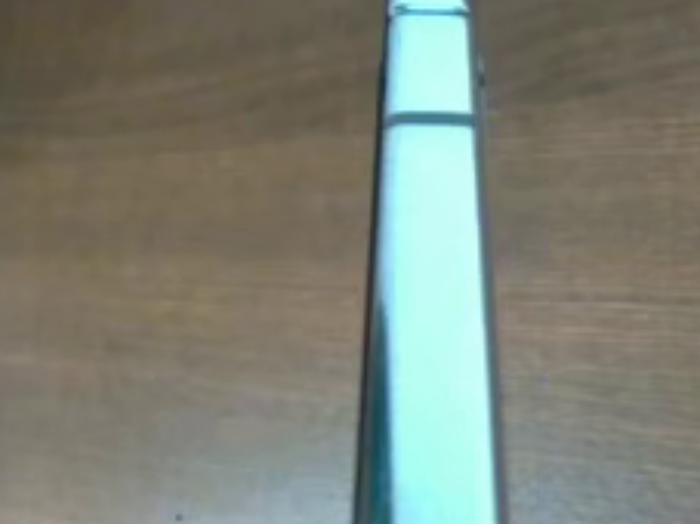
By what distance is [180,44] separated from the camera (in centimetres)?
44.2

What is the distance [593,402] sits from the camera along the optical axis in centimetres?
29.0

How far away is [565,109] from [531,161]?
0.019 metres

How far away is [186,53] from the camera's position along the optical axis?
438mm

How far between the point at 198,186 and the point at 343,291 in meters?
0.094

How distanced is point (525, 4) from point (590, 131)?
5.1 centimetres

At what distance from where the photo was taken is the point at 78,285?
1.551 feet

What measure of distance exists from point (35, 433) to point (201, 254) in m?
0.139

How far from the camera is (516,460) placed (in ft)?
1.005

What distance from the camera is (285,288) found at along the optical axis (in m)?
0.382

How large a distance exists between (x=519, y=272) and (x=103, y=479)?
8.96 inches

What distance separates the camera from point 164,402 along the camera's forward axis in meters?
0.423

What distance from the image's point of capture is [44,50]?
0.514 meters

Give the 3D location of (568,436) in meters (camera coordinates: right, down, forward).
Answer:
(0.066, 0.052, 0.294)

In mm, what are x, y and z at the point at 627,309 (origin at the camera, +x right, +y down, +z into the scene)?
(81, 14, 286)

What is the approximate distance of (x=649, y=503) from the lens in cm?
27.5

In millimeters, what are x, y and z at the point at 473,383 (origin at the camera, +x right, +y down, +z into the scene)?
(10, 10, 82)

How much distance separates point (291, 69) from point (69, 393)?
187 millimetres
